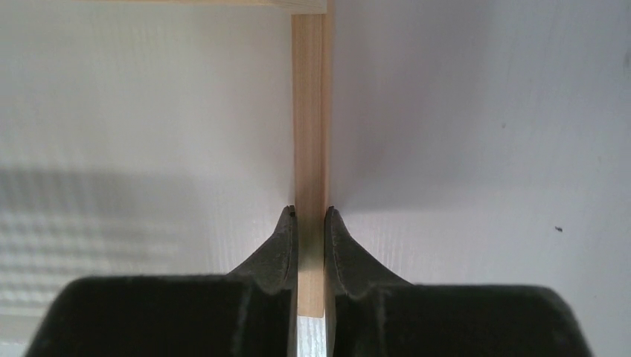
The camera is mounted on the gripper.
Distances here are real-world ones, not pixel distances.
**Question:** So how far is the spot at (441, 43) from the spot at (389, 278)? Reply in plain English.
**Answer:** About 9.3 cm apart.

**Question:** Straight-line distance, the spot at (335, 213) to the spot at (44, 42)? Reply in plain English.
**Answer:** That's roughly 14.8 cm.

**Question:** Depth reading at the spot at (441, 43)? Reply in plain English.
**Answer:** It's roughly 12.2 cm from the lens.

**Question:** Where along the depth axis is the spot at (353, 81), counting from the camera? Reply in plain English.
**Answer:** Around 13.1 cm.

